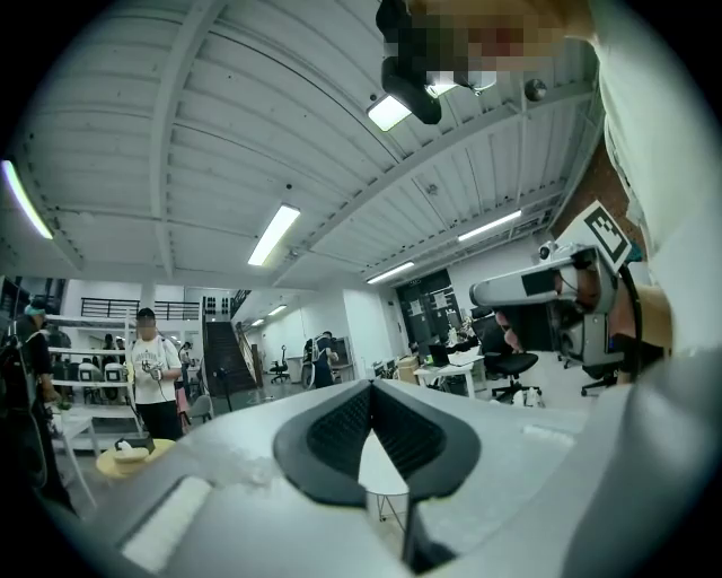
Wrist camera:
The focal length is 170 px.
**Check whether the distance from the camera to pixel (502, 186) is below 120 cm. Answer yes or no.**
No

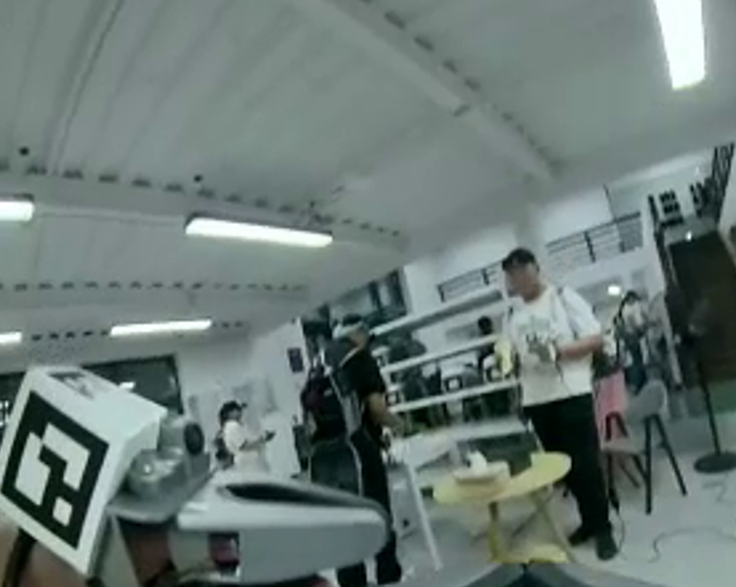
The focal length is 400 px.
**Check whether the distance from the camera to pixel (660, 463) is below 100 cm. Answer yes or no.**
No

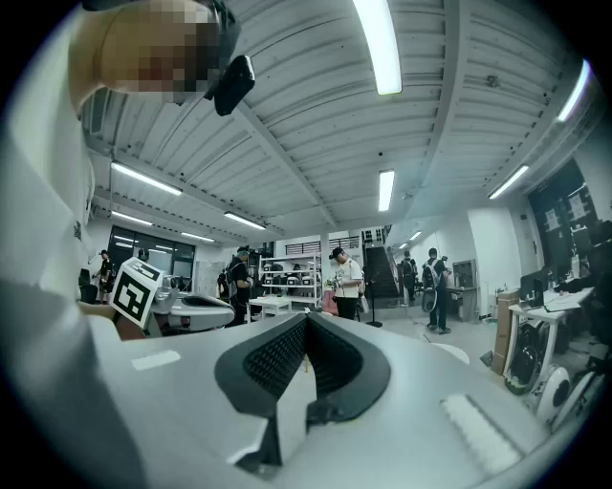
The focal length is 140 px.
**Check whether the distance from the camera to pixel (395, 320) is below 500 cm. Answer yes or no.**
Yes

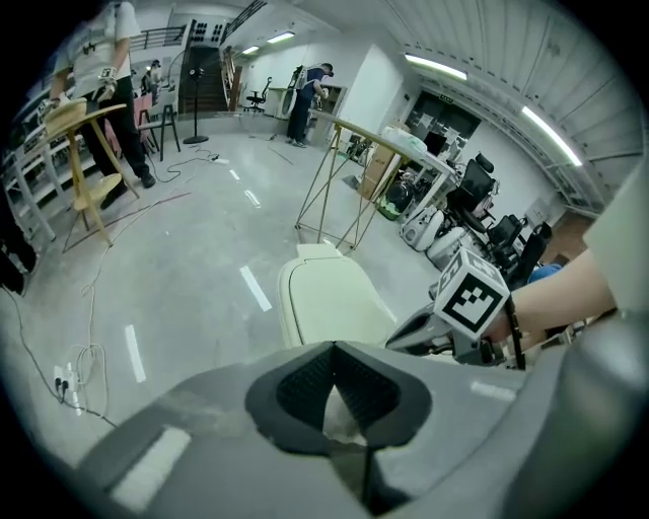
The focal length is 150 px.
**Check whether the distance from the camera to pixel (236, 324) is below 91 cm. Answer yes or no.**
Yes

